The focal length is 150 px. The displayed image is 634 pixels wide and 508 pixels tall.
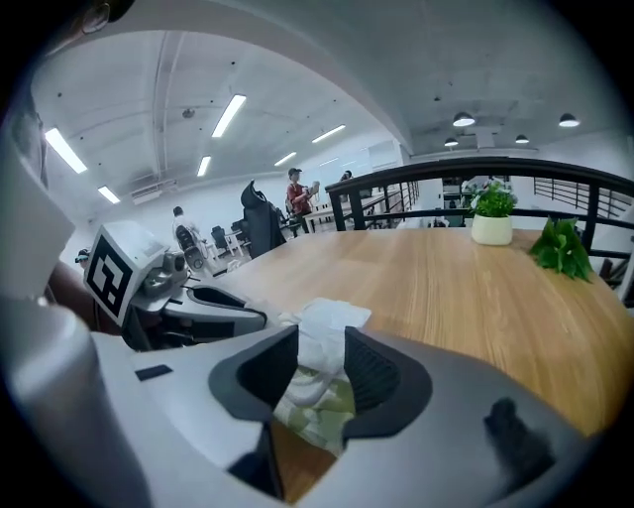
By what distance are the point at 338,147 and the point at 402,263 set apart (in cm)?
558.7

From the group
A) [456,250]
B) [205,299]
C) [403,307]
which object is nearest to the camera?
[205,299]

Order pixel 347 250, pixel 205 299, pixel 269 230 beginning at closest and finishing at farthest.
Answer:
pixel 205 299 < pixel 347 250 < pixel 269 230

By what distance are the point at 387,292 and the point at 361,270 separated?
10.8cm

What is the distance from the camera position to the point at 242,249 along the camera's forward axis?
476.2 centimetres

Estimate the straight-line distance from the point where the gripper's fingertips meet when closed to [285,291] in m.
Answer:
0.27

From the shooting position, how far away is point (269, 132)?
12.259 ft

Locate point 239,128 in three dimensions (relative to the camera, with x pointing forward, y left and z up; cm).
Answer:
(304.6, 218.9, 339.9)

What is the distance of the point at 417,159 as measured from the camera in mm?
4507

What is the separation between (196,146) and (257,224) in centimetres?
465.9

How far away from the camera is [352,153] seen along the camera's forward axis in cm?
442.8

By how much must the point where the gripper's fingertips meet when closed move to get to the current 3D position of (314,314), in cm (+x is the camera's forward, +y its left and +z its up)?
(8.0, 0.1, -2.4)

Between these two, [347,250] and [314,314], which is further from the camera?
[347,250]

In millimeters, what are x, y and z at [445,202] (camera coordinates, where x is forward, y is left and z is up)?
(4734, -4928, 2030)

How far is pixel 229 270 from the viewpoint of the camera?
43.00 inches

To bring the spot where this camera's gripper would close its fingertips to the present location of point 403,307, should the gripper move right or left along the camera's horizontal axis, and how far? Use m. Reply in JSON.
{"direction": "right", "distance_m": 0.143}

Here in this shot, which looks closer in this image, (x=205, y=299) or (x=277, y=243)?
(x=205, y=299)

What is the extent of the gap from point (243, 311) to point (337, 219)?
915mm

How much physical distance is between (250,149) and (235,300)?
6043 mm

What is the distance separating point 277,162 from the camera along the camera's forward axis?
5.20 meters

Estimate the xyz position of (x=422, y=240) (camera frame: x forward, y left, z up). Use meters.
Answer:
(0.423, -0.325, 0.044)

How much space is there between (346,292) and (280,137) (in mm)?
5727

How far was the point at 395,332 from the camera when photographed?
18.2 cm

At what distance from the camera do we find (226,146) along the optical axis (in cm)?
363.4

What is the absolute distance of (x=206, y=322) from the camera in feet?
0.36

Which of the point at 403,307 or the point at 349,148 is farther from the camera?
the point at 349,148

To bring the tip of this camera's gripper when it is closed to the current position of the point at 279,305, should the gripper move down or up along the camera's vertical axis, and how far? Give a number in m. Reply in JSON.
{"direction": "down", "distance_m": 0.058}
